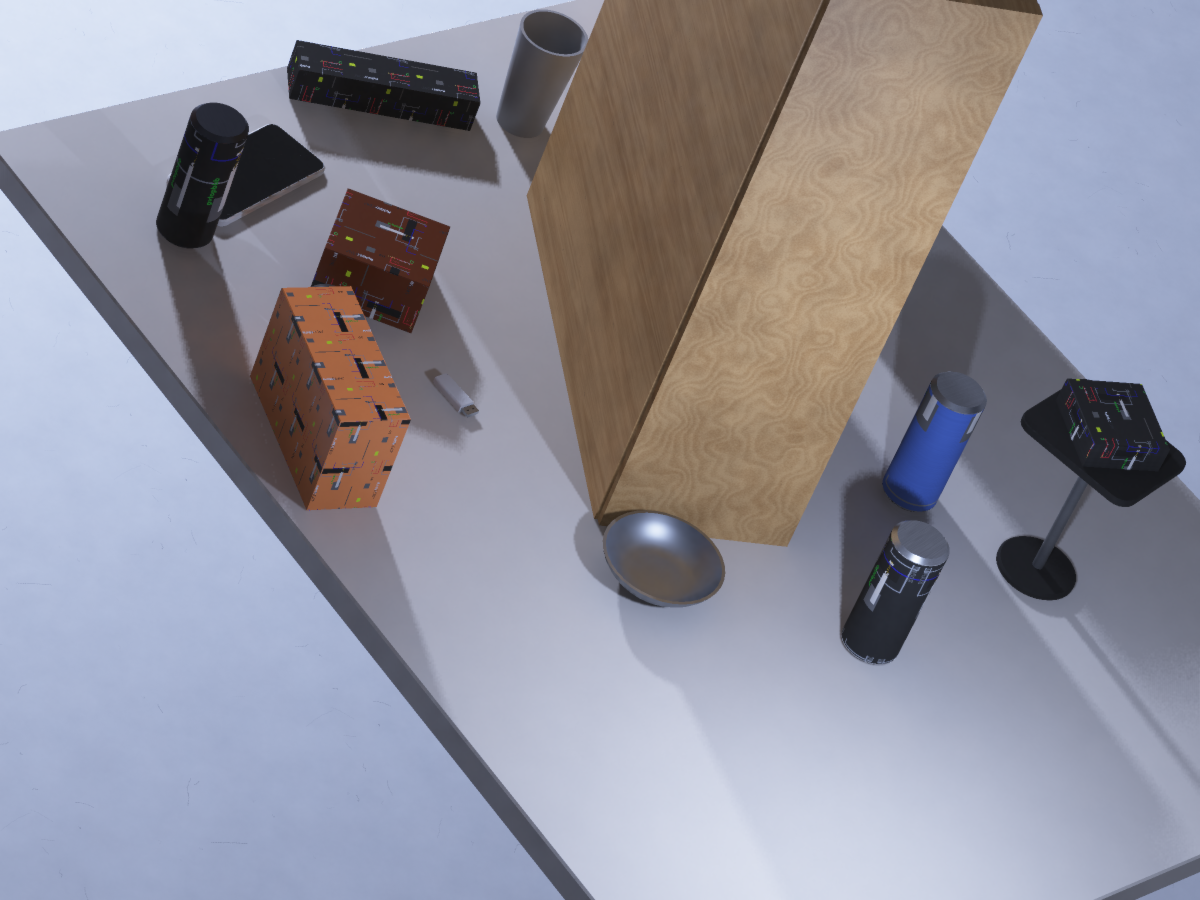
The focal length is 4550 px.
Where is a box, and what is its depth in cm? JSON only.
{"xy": [383, 85], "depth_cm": 425.2}
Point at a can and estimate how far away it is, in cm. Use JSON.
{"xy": [895, 592], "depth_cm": 388.2}
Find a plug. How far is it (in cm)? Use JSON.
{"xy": [455, 395], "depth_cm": 401.3}
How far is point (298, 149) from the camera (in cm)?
419.1
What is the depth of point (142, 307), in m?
3.982
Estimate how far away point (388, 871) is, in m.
4.751
